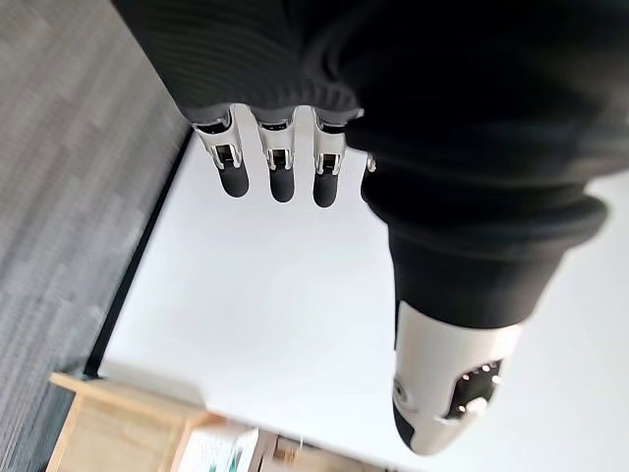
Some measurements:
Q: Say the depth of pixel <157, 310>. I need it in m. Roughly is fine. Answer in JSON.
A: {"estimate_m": 0.88}
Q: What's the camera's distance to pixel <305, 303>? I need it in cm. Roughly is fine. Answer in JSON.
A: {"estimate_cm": 86}
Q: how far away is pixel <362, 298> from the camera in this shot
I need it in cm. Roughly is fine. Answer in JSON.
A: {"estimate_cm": 85}
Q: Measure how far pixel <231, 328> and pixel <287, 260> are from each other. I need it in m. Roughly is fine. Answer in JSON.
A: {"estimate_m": 0.25}
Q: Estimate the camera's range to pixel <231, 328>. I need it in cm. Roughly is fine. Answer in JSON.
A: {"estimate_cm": 86}
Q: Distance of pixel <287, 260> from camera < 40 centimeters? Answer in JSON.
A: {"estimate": false}
